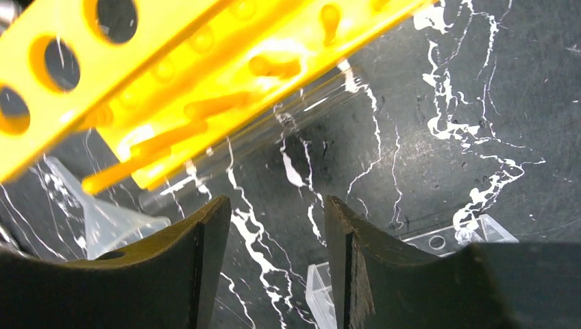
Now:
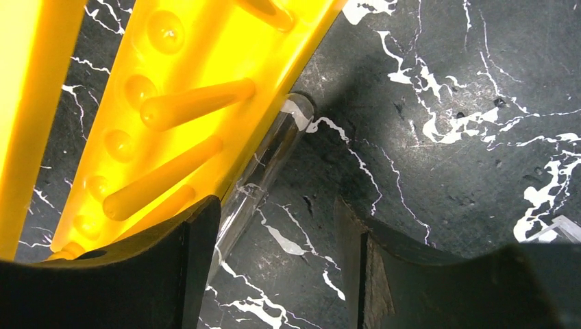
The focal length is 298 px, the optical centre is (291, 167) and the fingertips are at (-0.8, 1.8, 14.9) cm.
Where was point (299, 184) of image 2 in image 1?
[325, 129]
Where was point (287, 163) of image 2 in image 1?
[324, 111]
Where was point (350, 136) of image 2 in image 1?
[378, 107]
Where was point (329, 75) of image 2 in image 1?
[385, 56]
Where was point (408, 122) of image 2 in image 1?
[421, 113]
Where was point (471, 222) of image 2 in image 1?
[430, 201]
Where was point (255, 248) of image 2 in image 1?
[264, 168]
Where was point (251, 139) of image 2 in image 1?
[307, 78]
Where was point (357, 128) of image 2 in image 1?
[386, 103]
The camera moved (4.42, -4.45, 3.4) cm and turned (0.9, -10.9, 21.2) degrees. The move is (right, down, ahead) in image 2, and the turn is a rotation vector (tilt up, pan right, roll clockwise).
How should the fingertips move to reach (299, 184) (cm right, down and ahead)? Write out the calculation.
Match in image 1: (325, 129)
Lens distortion: small
With the camera's turn undone = (325, 129) rotated by (-0.9, 10.9, -21.2) degrees = (367, 112)
Parallax in y = 112 - 184 = -72 px
Pixels from centre = 112 - 167 = -55 px
Depth = (focal length · move down - pixels from centre · move ahead) / parallax = (298 · (-4.45) - (-55) · 3.4) / (-72) = (-1326.1 - (-187)) / (-72) = -1139.1 / (-72) = 15.8 cm
Right of the camera = (x - centre x) · depth / focal length = (299 - 291) · 15.8 / 298 = 0.4 cm
Down from the camera = (y - centre y) · depth / focal length = (184 - 167) · 15.8 / 298 = 0.9 cm
Offset = (right, down, depth) - fingertips = (0.4, 0.9, 15.8) - (-0.8, 1.8, 14.9) = (1.2, -0.9, 0.9) cm
If I closed now, would that point be between the fingertips? maybe
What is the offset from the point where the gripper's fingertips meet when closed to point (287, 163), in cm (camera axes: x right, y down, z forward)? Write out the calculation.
Match in image 1: (324, 111)
Lens distortion: small
With the camera's turn undone = (324, 111) rotated by (-0.9, 10.9, -21.2) degrees = (359, 95)
Parallax in x = 359 - 287 = 72 px
Pixels from centre = 359 - 291 = 68 px
Depth = (focal length · move right - pixels from centre · move ahead) / parallax = (298 · 4.42 - 68 · 3.4) / 72 = (1317.16 - 231.2) / 72 = 1085.96 / 72 = 15.1 cm
Right of the camera = (x - centre x) · depth / focal length = (287 - 291) · 15.1 / 298 = -0.2 cm
Down from the camera = (y - centre y) · depth / focal length = (163 - 167) · 15.1 / 298 = -0.2 cm
Offset = (right, down, depth) - fingertips = (-0.2, -0.2, 15.1) - (-0.8, 1.8, 14.9) = (0.6, -2.0, 0.2) cm
If I closed now, would that point be between the fingertips? no
